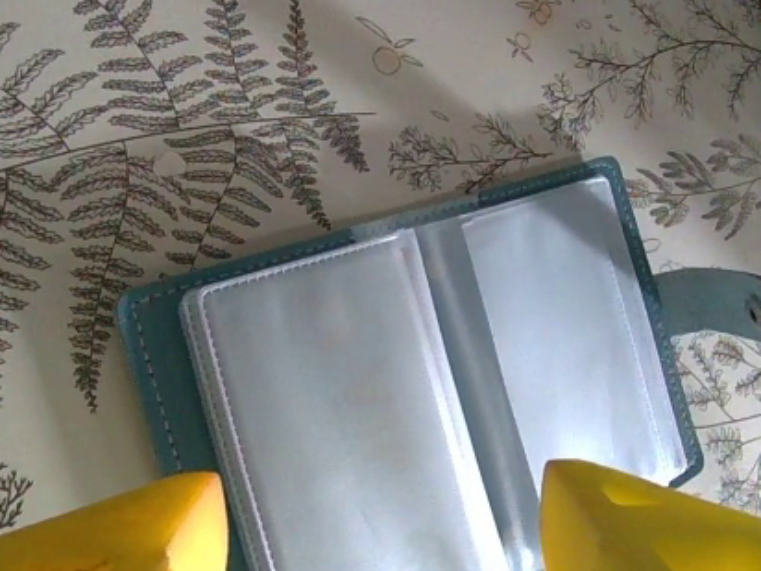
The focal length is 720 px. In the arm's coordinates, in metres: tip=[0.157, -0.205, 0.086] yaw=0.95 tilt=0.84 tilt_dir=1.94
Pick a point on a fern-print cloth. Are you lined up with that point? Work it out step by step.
Fern-print cloth: pixel (108, 43)
Spot straight below the gripper: (221, 465)
Offset right in the image: about -0.027 m
Offset up in the image: about 0.090 m
Image right, in the arm's axes = (cos(yaw), sin(yaw)) = (cos(0.95), sin(0.95)) = (0.582, 0.813)
Image up, in the arm's axes = (-sin(yaw), cos(yaw)) = (-0.813, 0.582)
Move = offset right * image right + offset up * image up = -0.027 * (0.582, 0.813) + 0.090 * (-0.813, 0.582) = (-0.089, 0.030) m
Goal = tip + move = (0.157, -0.205) + (-0.089, 0.030) = (0.068, -0.175) m
Distance to move = sqrt((-0.089)^2 + 0.030^2) = 0.094 m
Lined up (within 0.02 m)? 0.094 >= 0.02, so no
